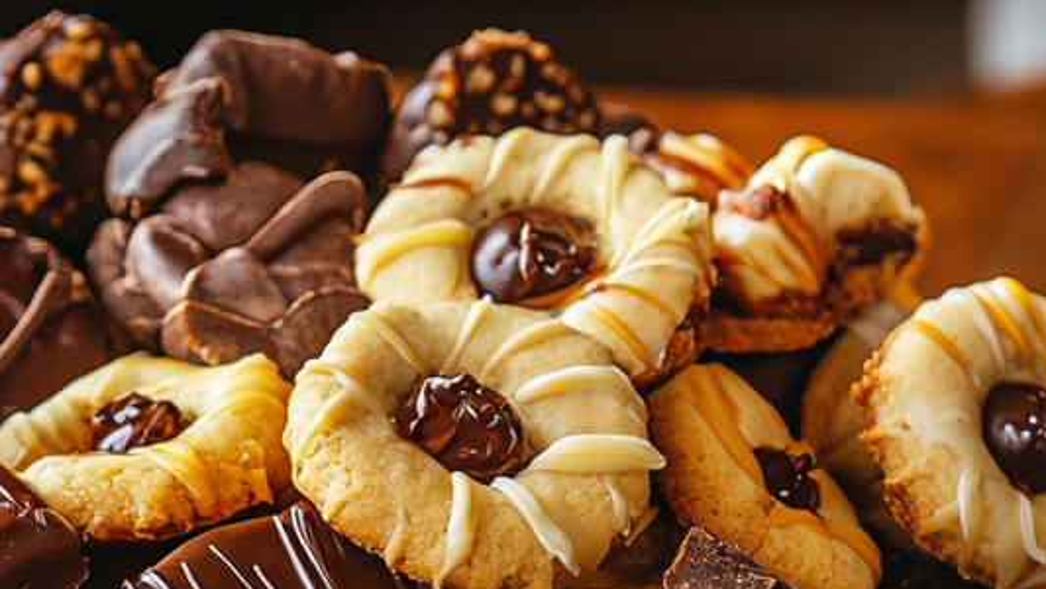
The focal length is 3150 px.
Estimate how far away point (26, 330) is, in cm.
51.3
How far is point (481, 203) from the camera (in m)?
0.504
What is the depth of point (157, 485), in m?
0.472
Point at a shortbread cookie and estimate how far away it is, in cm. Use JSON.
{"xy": [471, 444], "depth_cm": 45.4}
